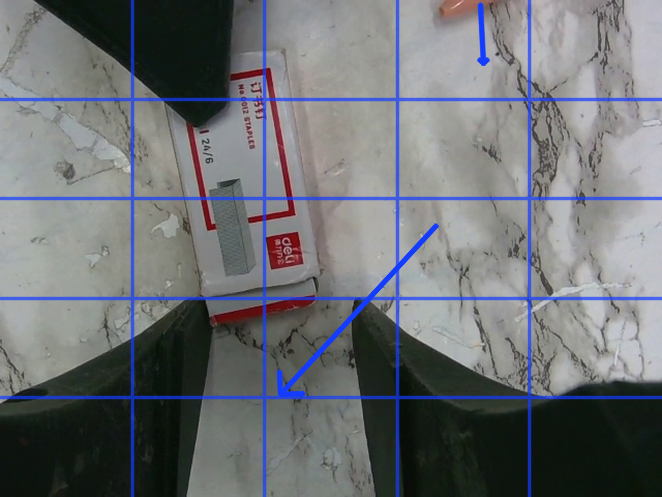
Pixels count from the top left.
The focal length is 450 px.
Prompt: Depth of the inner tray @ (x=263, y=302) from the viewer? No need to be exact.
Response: roughly 6 inches

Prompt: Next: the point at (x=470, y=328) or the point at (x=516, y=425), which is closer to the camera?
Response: the point at (x=516, y=425)

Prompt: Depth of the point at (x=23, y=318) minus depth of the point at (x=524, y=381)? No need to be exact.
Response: roughly -1 inch

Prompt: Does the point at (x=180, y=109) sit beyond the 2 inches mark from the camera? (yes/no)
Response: yes

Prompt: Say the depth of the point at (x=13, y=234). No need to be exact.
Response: roughly 5 inches

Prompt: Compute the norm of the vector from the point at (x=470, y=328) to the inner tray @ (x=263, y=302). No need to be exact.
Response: roughly 3 inches

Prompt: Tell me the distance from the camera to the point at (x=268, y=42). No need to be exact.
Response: roughly 6 inches

